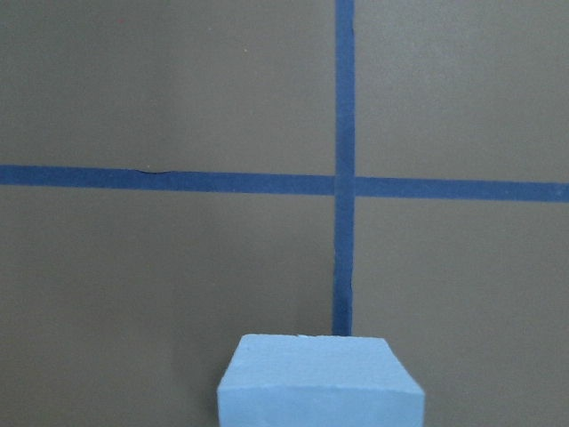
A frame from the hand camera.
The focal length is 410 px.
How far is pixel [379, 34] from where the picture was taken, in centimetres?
21.1 cm.
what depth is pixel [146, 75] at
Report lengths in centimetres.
20.7 cm.
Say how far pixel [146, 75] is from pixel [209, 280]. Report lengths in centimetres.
10.8 cm.
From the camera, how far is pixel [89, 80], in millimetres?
207 mm.
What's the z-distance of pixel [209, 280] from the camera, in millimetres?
202 mm.
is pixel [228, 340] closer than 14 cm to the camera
No.
